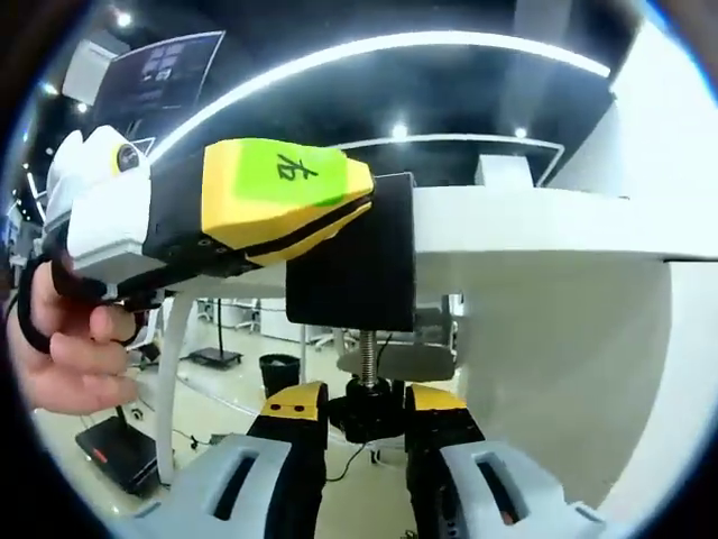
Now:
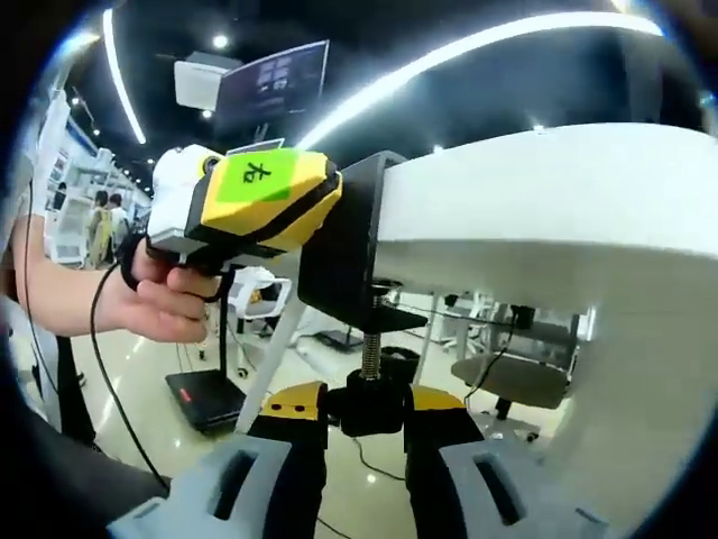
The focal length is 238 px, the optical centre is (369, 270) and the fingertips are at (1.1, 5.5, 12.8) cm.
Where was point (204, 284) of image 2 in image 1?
[125, 323]
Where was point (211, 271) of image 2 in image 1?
[142, 303]
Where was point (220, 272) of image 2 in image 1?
[151, 304]
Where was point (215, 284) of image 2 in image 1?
[134, 321]
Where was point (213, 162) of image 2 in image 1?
[128, 152]
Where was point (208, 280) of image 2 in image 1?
[127, 316]
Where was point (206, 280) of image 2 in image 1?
[127, 317]
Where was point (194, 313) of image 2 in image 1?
[121, 367]
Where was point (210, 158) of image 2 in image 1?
[124, 147]
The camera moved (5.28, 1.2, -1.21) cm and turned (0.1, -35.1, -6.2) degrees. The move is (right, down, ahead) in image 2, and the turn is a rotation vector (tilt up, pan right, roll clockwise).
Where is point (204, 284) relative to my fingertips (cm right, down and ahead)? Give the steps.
Same point in image 1: (125, 323)
Lens distortion: too large to triangulate
Depth by eye ≈ 13.9 cm
Right of the camera ≈ -11.7 cm
Down from the camera ≈ 1.0 cm
From the fingertips = (right, down, depth) - fingertips = (-11.7, 1.0, 13.9) - (1.1, 5.5, 12.8) = (-12.8, -4.5, 1.1) cm
Between the fingers? no
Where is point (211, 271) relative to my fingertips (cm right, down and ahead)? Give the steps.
Same point in image 1: (142, 303)
Lens distortion: too large to triangulate
Depth by eye ≈ 14.0 cm
Right of the camera ≈ -11.1 cm
Down from the camera ≈ 0.1 cm
From the fingertips = (right, down, depth) - fingertips = (-11.1, 0.1, 14.0) - (1.1, 5.5, 12.8) = (-12.2, -5.4, 1.2) cm
Between the fingers? no
